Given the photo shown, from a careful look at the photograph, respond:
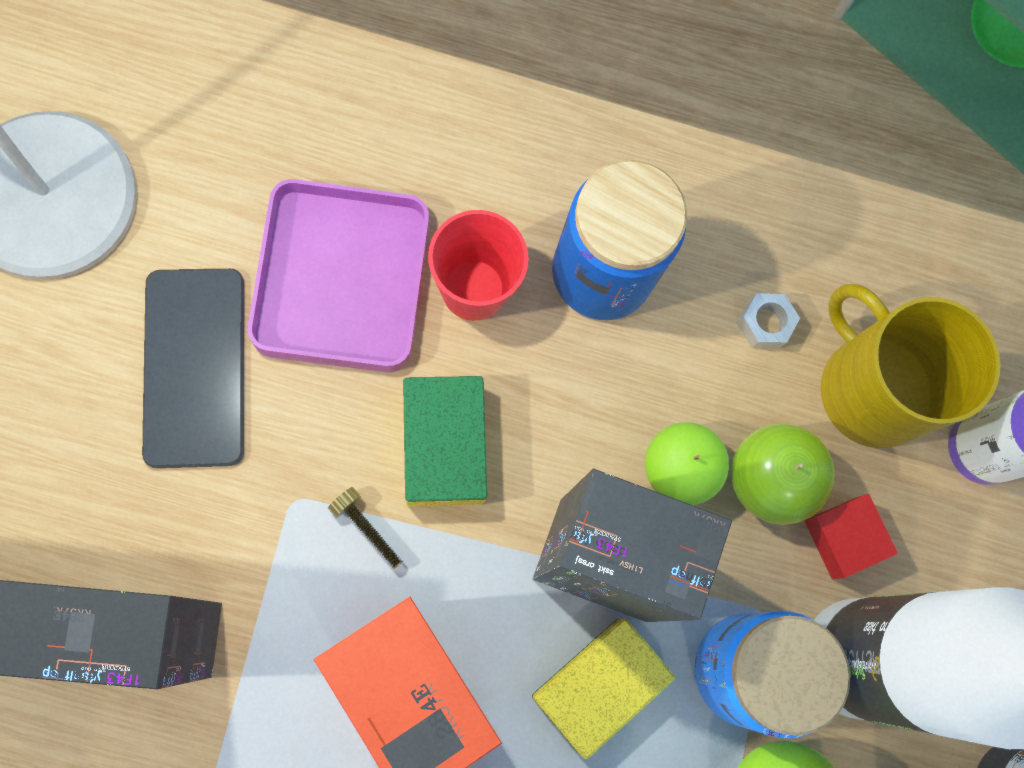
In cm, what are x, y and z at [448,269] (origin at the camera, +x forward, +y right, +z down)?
(91.6, -4.9, -8.8)

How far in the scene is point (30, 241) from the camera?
2.929ft

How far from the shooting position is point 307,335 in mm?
909

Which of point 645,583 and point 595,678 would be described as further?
point 595,678

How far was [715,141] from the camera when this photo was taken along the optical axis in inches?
38.13

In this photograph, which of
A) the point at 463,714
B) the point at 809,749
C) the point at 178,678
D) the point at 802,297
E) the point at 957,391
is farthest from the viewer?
the point at 802,297

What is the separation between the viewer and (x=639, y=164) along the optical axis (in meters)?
0.810

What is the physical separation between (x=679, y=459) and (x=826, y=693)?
18.8cm

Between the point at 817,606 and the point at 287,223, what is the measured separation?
0.499 metres

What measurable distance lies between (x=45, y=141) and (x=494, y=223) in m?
0.352

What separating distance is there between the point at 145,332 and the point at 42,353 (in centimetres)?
7.8

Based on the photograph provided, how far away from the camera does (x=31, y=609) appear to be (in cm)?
68.4

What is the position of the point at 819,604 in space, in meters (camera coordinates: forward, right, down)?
(0.898, 0.231, 0.166)

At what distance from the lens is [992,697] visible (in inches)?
24.89

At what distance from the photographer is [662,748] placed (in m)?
0.868

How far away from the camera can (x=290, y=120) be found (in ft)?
3.104
